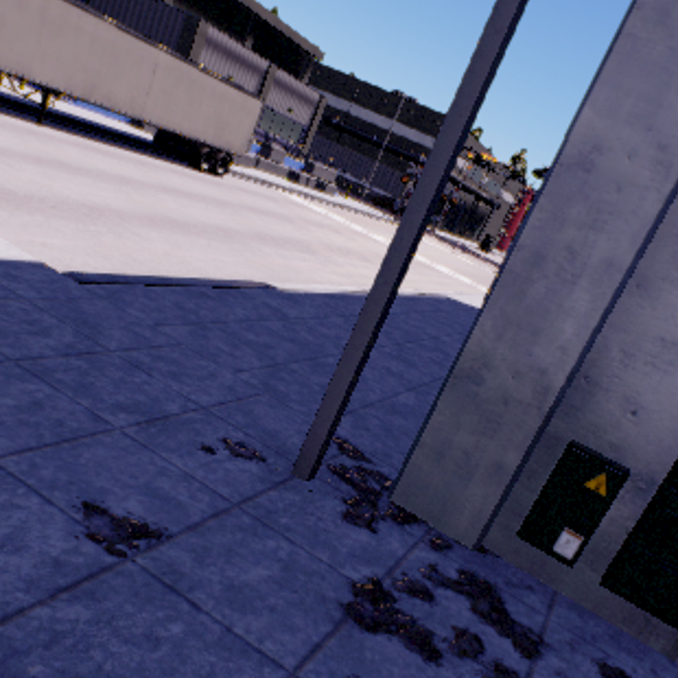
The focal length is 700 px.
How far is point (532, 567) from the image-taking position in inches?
249

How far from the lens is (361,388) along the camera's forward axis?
991 centimetres

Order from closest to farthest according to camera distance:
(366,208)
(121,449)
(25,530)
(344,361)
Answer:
(25,530) < (121,449) < (344,361) < (366,208)

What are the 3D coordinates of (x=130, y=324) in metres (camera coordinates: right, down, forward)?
(-2.48, -0.12, 8.44)

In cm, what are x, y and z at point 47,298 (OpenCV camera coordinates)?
(-332, -41, 813)

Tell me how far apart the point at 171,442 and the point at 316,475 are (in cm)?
139

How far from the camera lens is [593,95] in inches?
228

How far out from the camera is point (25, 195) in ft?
45.5

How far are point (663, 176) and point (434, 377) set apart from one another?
7.14 metres

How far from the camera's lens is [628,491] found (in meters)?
5.96

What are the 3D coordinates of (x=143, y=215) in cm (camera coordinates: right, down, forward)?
(-460, -280, 1703)

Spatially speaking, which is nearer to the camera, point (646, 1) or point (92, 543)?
point (92, 543)

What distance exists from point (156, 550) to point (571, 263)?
3.98 meters

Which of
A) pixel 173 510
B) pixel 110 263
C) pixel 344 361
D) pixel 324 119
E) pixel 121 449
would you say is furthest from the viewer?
pixel 324 119

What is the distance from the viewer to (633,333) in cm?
592

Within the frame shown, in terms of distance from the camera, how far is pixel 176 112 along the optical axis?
29.6 metres

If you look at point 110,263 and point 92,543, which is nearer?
point 92,543

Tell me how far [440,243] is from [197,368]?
194ft

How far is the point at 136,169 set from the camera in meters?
24.5

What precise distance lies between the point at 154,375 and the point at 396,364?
5.73 metres

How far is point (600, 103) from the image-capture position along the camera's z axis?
578 centimetres

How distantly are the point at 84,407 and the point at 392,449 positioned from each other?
3.56m
